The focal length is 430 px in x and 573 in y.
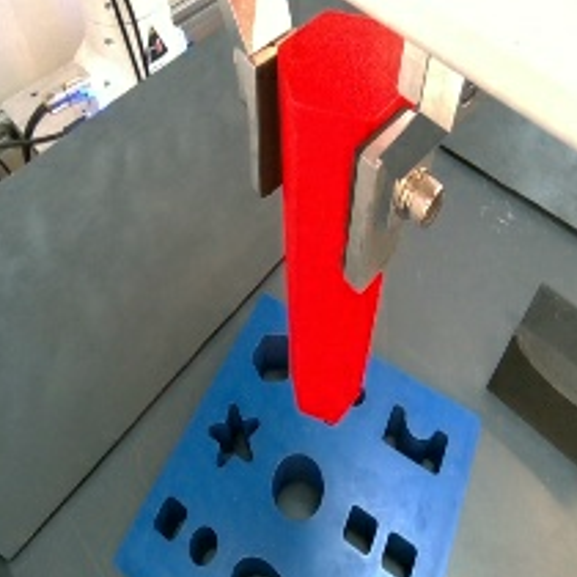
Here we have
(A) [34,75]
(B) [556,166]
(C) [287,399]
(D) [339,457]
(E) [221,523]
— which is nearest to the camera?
(E) [221,523]

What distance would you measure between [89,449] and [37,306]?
112 millimetres

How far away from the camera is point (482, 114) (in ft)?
1.977

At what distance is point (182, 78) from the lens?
1.517ft

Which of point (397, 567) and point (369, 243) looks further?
point (397, 567)

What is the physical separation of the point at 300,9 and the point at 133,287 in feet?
1.109

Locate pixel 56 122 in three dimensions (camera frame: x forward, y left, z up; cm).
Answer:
(61.6, 33.1, 17.8)

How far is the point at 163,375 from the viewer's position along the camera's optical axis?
0.449 metres

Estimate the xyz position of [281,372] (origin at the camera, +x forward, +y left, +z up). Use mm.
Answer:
(457, 7, -67)

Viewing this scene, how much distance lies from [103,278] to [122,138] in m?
0.106

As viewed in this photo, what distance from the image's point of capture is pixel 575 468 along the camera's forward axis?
15.92 inches

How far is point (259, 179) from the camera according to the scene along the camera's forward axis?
6.02 inches

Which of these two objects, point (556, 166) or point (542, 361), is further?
point (556, 166)

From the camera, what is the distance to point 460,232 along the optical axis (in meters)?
0.554

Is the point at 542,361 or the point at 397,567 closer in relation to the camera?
the point at 397,567

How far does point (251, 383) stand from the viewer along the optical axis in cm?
40.2

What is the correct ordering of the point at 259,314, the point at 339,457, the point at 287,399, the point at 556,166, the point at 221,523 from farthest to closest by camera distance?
the point at 556,166 → the point at 259,314 → the point at 287,399 → the point at 339,457 → the point at 221,523

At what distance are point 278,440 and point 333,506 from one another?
0.063 m

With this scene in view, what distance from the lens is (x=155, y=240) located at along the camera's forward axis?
445 millimetres

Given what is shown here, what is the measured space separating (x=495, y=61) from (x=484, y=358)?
44.1cm

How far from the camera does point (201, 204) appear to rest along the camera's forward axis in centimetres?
47.3

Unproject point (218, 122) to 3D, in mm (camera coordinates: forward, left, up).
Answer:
(484, 78, 139)

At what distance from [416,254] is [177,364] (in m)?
0.305
